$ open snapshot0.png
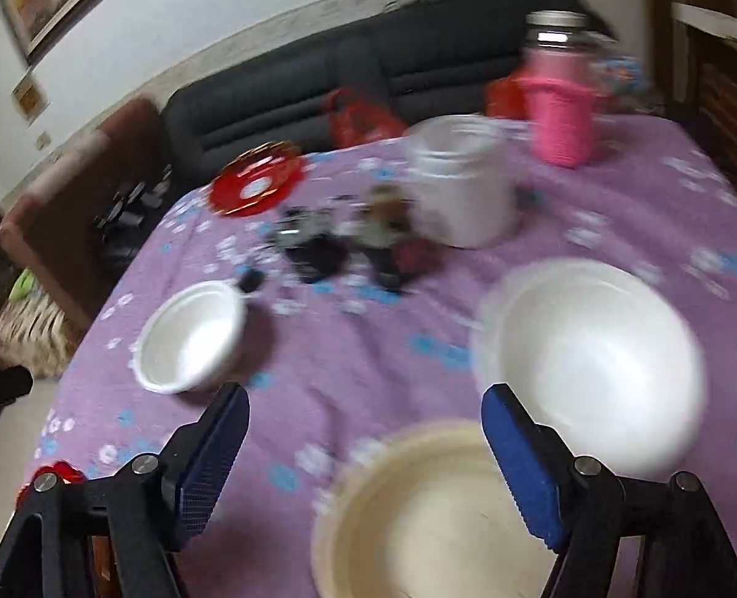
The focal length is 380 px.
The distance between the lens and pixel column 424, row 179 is 12.6in.
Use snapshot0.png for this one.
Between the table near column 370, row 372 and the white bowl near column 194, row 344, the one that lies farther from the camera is the white bowl.
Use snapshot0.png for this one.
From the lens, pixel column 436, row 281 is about 13.5in away.
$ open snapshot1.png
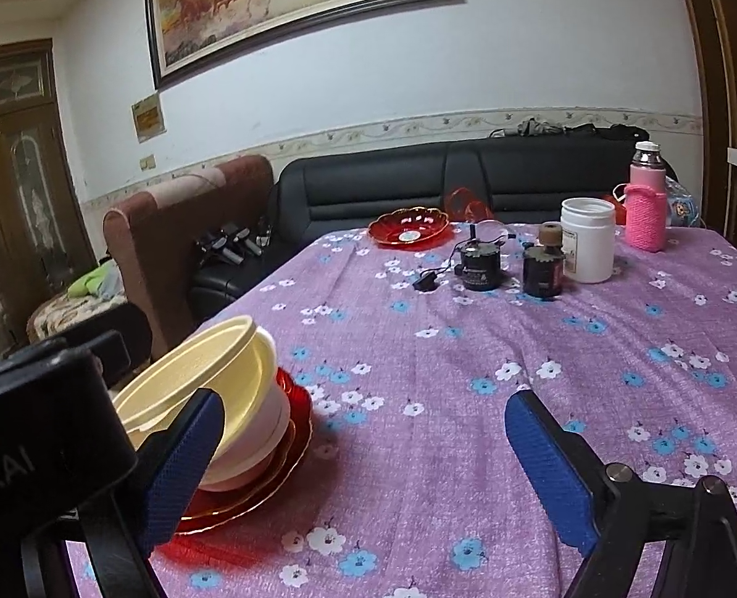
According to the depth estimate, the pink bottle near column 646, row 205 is 19.1in from the camera.
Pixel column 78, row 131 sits 89.4in from the camera.
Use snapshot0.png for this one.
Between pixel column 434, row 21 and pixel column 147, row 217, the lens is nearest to pixel column 434, row 21.
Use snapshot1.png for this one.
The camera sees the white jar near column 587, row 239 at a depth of 17.5in.
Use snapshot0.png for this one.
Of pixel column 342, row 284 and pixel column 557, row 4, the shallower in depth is pixel column 342, row 284.
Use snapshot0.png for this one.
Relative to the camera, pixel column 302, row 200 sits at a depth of 20.0in.
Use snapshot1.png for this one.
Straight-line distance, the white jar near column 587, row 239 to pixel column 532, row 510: 14.6in.
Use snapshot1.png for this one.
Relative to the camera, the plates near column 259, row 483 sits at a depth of 9.4in.
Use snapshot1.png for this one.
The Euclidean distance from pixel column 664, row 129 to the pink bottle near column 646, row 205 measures 54.4in.
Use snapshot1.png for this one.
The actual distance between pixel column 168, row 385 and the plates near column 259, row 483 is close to 4.9in.
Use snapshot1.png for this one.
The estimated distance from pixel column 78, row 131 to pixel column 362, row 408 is 136.1in.
